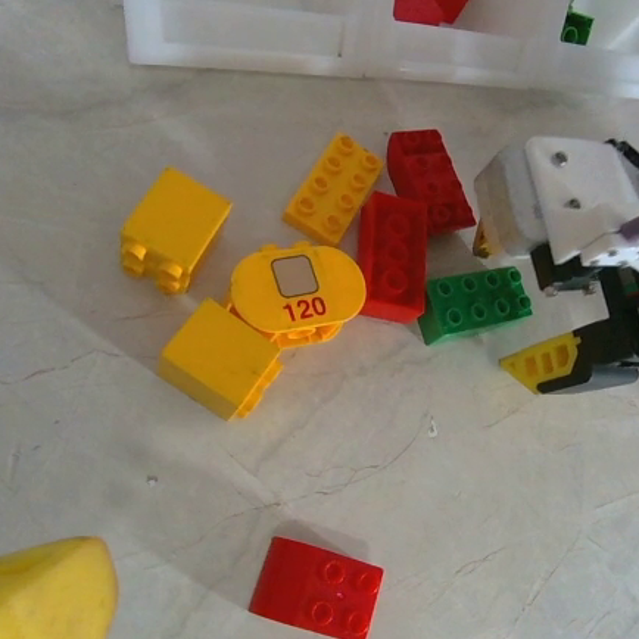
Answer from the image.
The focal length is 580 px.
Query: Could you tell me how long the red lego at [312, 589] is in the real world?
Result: 5.1 cm.
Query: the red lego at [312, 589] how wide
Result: 3.1 cm.
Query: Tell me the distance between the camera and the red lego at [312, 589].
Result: 23.9 cm.
